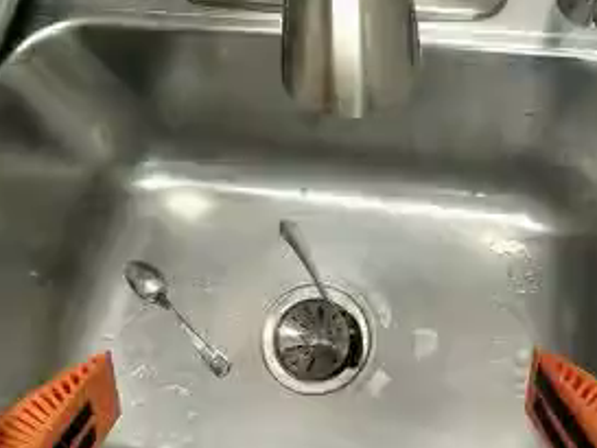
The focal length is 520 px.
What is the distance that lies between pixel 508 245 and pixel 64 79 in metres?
0.455

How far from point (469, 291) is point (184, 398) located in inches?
12.33

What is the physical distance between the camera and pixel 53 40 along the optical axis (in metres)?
0.448

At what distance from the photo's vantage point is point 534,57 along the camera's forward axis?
0.390 metres

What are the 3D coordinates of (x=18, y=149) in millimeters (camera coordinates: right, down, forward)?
(-243, -64, 465)

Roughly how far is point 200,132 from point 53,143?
0.459 feet

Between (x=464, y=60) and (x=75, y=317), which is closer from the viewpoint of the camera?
(x=464, y=60)

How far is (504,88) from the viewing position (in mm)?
424

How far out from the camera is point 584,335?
466mm

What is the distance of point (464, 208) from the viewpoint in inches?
21.76

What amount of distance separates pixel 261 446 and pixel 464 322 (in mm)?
240

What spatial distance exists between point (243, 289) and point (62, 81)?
0.264 meters

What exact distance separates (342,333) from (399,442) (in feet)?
0.392

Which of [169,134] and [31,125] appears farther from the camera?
[169,134]

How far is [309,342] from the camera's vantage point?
1.781 ft

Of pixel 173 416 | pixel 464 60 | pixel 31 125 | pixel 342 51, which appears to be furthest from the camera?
pixel 173 416

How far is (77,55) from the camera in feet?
1.524

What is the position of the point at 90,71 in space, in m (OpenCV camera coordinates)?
(-0.186, -0.136, 0.480)

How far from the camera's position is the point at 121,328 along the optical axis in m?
0.562

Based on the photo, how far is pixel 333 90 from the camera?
0.599 ft

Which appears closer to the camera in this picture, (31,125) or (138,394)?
(31,125)

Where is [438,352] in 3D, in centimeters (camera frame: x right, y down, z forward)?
(14.1, 13.2, 52.0)

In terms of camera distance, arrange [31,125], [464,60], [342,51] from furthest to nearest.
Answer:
[31,125], [464,60], [342,51]
